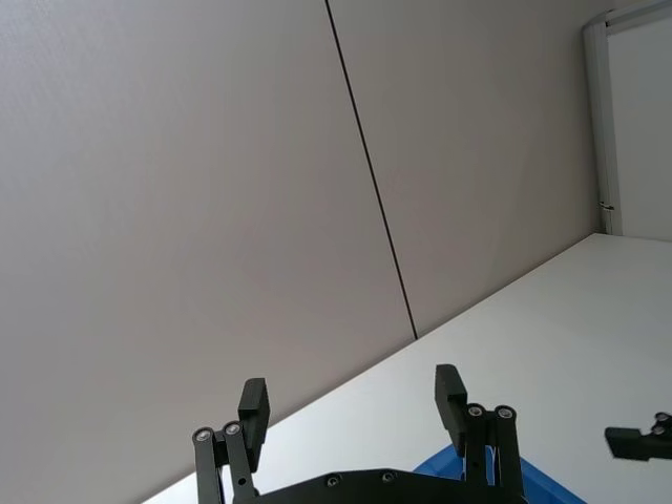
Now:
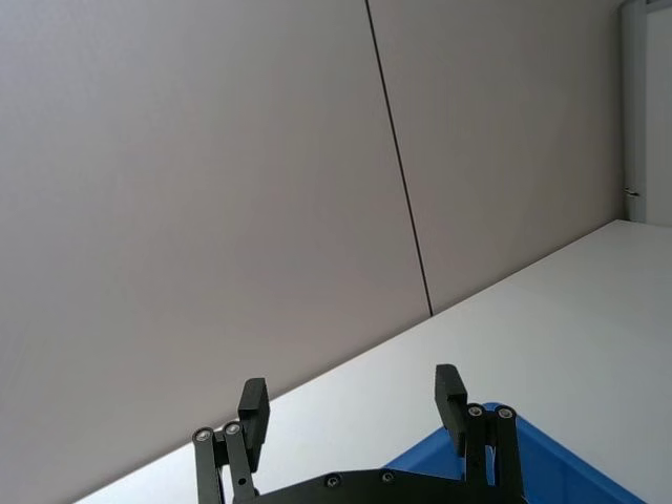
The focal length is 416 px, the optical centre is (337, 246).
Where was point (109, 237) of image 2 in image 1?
[84, 276]
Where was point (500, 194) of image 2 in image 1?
[479, 214]
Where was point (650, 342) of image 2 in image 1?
[632, 357]
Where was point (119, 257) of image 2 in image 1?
[95, 296]
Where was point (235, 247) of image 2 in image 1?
[215, 279]
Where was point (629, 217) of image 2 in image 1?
[606, 231]
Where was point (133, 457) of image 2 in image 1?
[114, 503]
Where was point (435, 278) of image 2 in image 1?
[419, 300]
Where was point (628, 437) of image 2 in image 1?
[616, 457]
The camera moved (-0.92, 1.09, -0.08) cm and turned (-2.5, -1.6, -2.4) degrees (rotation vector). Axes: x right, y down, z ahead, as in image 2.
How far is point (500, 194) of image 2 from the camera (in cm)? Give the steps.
Match in image 1: (479, 214)
Lens distortion: small
Corrected for the turn = (479, 214) rotated by (2.5, 1.6, 2.4) degrees = (494, 202)
Parallax in y = 202 − 194 = 8 px, too small to triangulate
Depth ≈ 62.2 cm
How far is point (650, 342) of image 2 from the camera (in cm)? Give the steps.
Match in image 1: (632, 357)
Lens distortion: small
Corrected for the turn = (632, 357) rotated by (2.5, 1.6, 2.4) degrees = (642, 352)
Parallax in y = 352 − 342 = 10 px
Pixels from centre = 352 − 246 = 106 px
Depth = (focal length × move down − pixels from centre × move ahead) / parallax = (416 × 1.09 − 106 × (-0.08)) / 10 = (453.44 − (-8.48)) / 10 = 461.92 / 10 = 46.2 cm
